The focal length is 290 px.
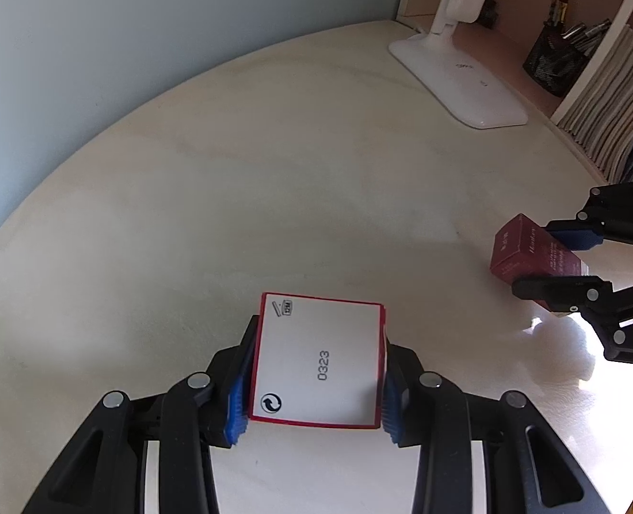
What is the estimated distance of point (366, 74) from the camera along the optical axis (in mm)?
231

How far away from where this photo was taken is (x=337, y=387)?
0.247ft

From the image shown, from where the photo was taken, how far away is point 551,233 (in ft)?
0.418

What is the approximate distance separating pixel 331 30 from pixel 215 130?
0.211 m

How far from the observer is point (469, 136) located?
20.9cm

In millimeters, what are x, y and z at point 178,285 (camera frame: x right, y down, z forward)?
(-75, 16, 148)

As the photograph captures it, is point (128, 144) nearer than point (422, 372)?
No

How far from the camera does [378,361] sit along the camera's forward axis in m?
0.079

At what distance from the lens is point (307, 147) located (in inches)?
7.47

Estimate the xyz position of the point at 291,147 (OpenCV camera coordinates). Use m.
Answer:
(-0.017, -0.074, 0.189)

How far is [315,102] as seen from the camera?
8.26 inches

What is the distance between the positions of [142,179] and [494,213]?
0.815 feet

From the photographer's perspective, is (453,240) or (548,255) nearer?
(548,255)

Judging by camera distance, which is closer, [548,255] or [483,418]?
[483,418]

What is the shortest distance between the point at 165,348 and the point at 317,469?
0.099 m

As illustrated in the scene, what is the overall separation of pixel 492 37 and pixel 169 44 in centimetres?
48.9

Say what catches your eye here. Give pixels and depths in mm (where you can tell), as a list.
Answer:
- maroon box (526,250): 119 mm
- pale round table (266,174): 179 mm
- black pen holder (553,62)

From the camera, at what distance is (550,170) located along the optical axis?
206mm
